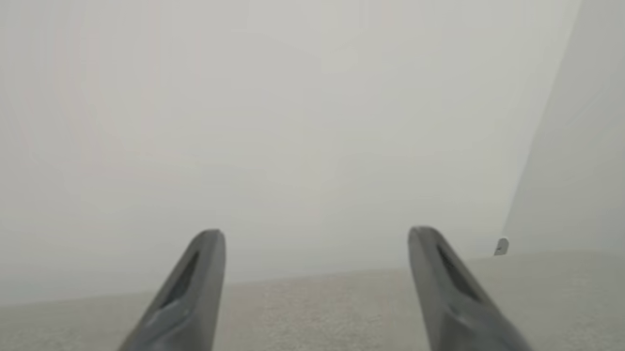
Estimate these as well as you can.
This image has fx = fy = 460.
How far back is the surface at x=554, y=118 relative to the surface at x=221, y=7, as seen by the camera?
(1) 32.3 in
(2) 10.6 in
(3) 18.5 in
(2) 10.6 in
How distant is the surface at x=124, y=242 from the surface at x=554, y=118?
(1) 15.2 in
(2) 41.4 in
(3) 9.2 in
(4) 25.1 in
(4) 25.1 in
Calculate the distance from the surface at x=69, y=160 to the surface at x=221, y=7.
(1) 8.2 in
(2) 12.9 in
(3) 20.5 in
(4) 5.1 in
(1) 8.2 in
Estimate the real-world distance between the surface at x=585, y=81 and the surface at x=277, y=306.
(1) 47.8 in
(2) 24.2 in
(2) 24.2 in
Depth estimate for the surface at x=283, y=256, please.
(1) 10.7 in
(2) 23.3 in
(2) 23.3 in
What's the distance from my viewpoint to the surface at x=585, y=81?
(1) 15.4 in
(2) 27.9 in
(2) 27.9 in
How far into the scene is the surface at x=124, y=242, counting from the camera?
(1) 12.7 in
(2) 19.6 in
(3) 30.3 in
(2) 19.6 in
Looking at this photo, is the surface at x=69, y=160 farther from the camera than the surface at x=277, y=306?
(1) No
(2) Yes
(2) Yes
